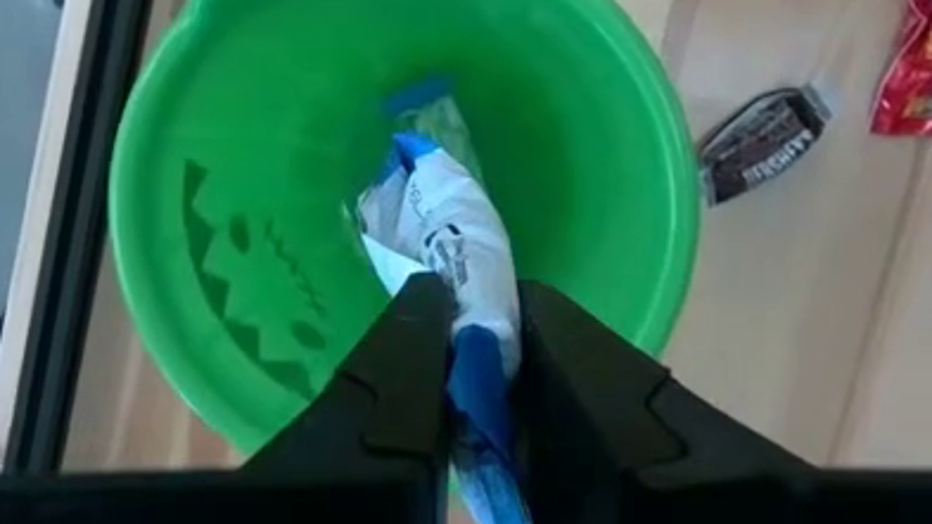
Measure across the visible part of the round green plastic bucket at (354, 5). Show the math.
Real span: about 16.3 cm
Edge pixels: (113, 230), (669, 90)
Apparent span = sqrt((669 - 113)^2 + (230 - 90)^2) = 573 px
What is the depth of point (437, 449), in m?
0.072
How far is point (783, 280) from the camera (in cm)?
34.0
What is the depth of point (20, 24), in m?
1.211
